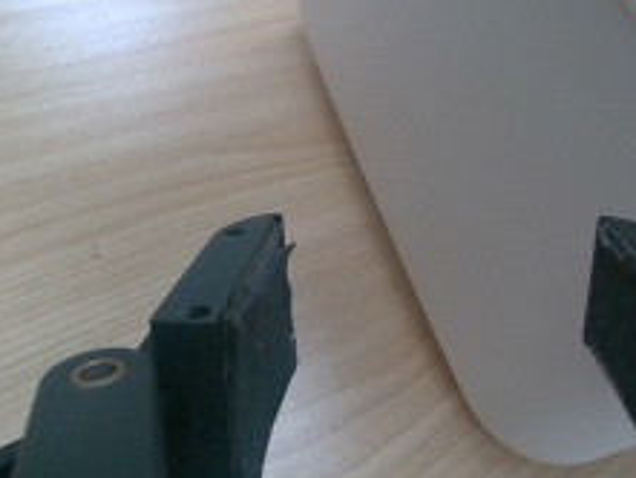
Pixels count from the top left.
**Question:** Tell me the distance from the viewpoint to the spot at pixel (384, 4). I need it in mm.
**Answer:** approximately 211 mm

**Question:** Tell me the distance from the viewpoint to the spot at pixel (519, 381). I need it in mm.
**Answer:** approximately 177 mm

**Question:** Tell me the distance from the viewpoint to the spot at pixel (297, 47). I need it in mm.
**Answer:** approximately 305 mm

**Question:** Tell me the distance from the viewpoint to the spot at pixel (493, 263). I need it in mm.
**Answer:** approximately 176 mm

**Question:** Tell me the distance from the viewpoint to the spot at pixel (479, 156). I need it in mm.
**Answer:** approximately 173 mm

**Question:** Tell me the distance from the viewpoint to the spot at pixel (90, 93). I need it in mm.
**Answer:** approximately 269 mm

